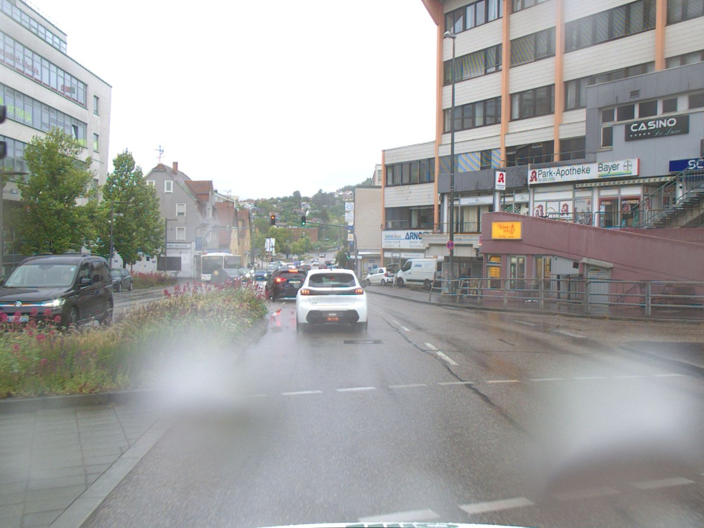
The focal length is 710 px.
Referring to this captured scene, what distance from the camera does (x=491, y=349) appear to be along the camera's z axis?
44.5 ft

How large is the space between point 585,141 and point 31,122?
41699 millimetres

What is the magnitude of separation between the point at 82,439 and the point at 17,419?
2.52 ft

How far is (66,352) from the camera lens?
8.24 metres

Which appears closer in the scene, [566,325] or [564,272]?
[566,325]

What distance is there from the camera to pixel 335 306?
627 inches

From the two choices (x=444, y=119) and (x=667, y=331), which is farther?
(x=444, y=119)

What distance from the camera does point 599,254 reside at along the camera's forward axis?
25.8m

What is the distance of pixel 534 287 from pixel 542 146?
75.9 ft

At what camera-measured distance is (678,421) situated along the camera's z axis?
722 centimetres

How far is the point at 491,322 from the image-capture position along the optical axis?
66.1ft

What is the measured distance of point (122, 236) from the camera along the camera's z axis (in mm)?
68226

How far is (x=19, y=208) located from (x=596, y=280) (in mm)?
49343

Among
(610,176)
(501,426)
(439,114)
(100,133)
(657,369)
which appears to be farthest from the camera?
(100,133)

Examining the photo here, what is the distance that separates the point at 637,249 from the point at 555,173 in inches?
646

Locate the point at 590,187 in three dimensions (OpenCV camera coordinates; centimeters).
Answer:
(1306, -398, 3858)

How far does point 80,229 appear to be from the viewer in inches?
2017

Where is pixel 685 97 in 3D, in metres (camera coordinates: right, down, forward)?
(16.19, -7.73, 34.18)

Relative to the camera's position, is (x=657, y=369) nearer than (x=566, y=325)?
Yes

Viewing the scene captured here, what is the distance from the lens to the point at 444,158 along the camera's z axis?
5736 centimetres

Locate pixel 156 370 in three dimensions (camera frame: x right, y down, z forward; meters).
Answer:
(-2.37, 1.23, 8.68)

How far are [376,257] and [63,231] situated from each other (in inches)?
1416

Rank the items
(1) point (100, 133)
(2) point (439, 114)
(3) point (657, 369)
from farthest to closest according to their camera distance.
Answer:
(1) point (100, 133)
(2) point (439, 114)
(3) point (657, 369)
